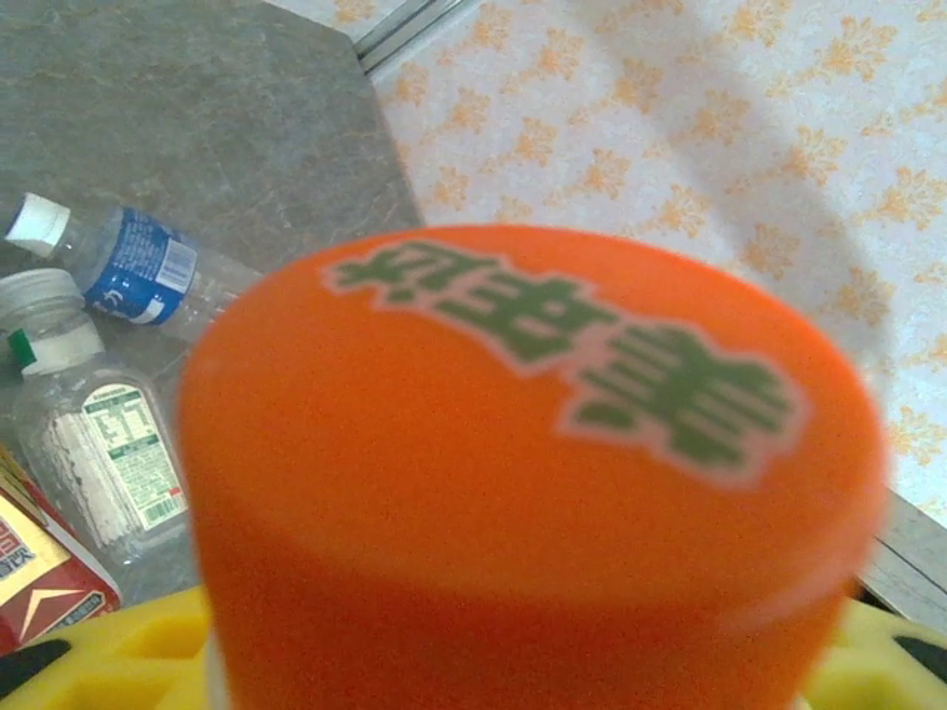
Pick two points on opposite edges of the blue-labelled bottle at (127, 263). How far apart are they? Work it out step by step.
True size ≈ 6.2 cm
Opposite edges: (104, 311), (151, 217)
Size in the image = √((151 − 104)² + (311 − 217)²) = 105 px
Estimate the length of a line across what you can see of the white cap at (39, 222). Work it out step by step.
True size ≈ 2.9 cm
Opposite edges: (27, 249), (49, 200)
Size in the image = √((49 − 27)² + (249 − 200)²) = 54 px
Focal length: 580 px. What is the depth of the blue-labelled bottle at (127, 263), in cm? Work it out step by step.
Depth = focal length × true size ÷ size in the image = 580 × 6.2 ÷ 105 = 34.2 cm
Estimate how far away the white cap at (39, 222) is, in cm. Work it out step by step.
Depth = focal length × true size ÷ size in the image = 580 × 2.9 ÷ 54 = 31.1 cm
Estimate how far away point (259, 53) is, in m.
0.56
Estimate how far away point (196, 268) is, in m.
0.36
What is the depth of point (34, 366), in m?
0.30
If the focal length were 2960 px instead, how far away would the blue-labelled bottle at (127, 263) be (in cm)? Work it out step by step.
Depth = focal length × true size ÷ size in the image = 2960 × 6.2 ÷ 105 = 174.8 cm
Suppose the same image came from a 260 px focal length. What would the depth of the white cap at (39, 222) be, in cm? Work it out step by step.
Depth = focal length × true size ÷ size in the image = 260 × 2.9 ÷ 54 = 14.0 cm
